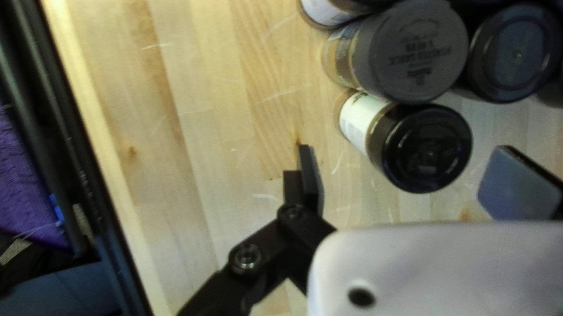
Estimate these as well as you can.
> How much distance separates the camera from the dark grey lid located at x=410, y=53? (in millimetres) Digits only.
128
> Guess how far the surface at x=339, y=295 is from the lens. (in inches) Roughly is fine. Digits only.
3
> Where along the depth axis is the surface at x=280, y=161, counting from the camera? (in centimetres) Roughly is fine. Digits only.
26
